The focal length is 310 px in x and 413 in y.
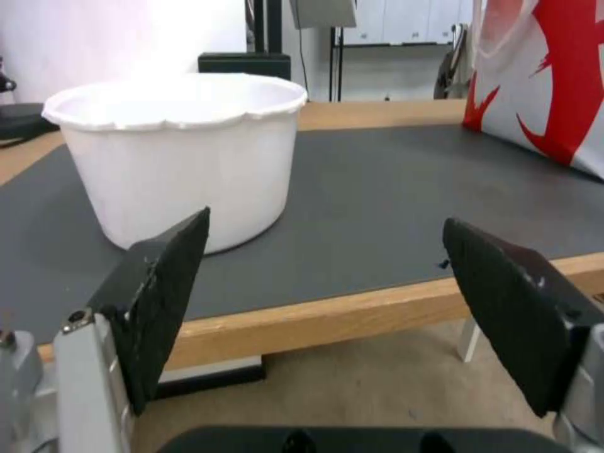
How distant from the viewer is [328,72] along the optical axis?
2870mm

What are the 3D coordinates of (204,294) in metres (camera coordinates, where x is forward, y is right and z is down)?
(0.231, -0.073, 0.038)

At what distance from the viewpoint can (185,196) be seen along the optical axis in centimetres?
23.1

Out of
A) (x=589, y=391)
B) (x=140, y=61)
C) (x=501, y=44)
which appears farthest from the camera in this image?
(x=140, y=61)

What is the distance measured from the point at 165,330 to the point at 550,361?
10.6 centimetres

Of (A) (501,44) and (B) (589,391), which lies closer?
(B) (589,391)

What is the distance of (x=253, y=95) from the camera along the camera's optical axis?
0.377 meters

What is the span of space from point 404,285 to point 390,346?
44.12 inches

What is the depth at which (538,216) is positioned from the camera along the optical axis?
1.074ft

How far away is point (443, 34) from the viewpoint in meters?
2.934

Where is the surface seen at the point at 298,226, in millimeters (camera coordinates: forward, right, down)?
(307, -3, -1)

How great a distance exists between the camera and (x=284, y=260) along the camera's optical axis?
0.265 metres

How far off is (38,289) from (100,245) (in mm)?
53

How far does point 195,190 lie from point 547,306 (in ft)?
0.700

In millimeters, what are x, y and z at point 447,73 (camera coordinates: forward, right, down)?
(2206, 1055, -835)

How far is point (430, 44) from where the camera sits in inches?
115.39

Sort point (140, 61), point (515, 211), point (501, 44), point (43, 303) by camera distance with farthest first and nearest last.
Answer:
point (140, 61) → point (501, 44) → point (515, 211) → point (43, 303)

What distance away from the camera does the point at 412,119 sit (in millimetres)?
664

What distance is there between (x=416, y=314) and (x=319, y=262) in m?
0.084

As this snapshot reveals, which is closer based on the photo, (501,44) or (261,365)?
(501,44)

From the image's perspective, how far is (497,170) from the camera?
0.429 metres

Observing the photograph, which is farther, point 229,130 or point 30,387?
point 229,130

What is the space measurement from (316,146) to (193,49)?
0.426 m
